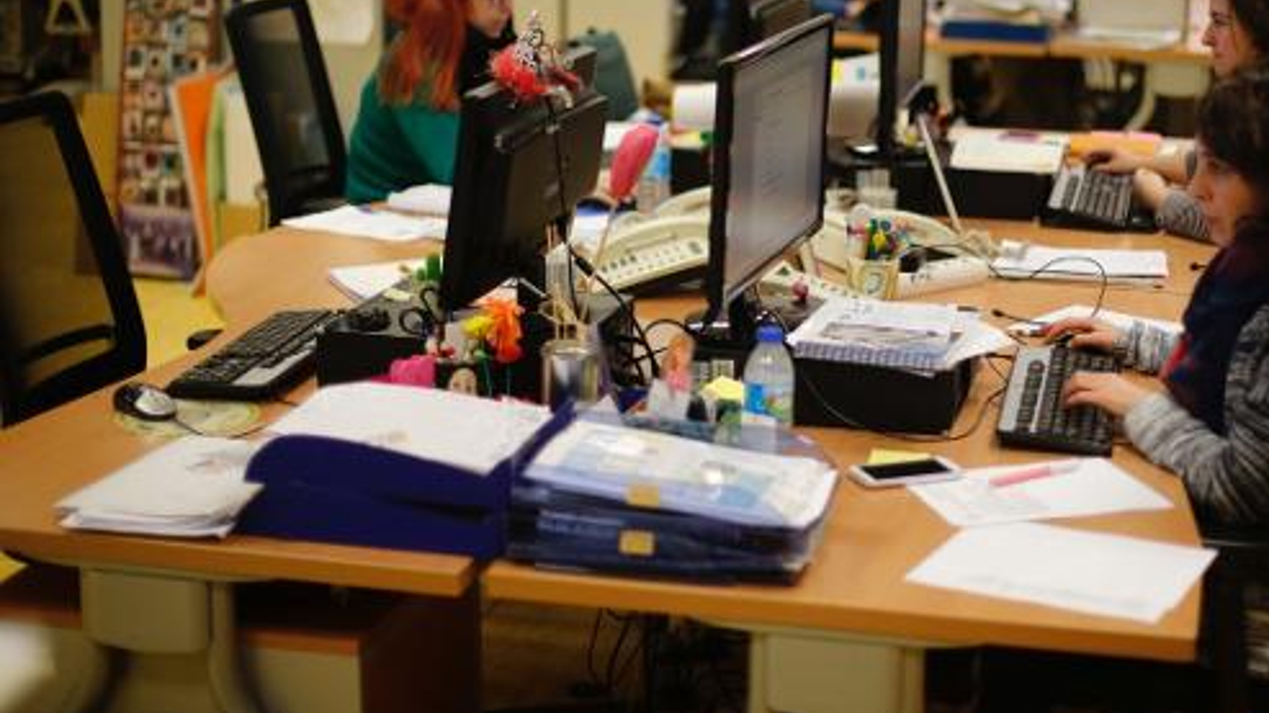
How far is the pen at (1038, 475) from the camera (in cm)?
270.3
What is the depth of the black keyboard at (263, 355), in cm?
305.1
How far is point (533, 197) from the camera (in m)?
2.865
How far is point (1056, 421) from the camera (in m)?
2.912
